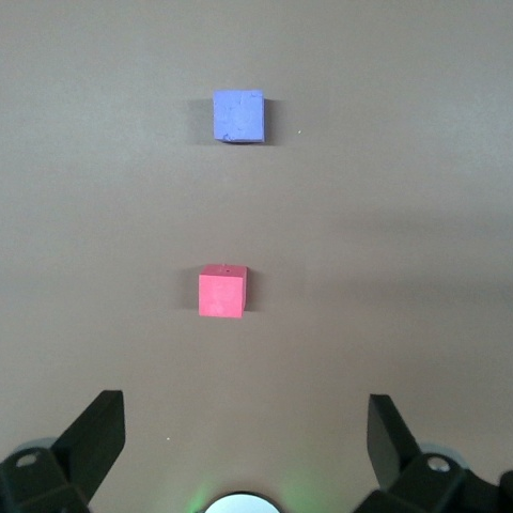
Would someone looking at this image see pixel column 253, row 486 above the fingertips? No
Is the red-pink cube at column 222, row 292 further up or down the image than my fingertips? Up
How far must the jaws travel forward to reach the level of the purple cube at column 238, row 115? Roughly 37.0 cm
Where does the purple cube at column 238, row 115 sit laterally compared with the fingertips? 3.2 cm left
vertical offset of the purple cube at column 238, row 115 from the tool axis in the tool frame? 21.1 cm up
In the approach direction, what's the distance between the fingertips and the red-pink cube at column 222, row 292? Roughly 40.0 cm
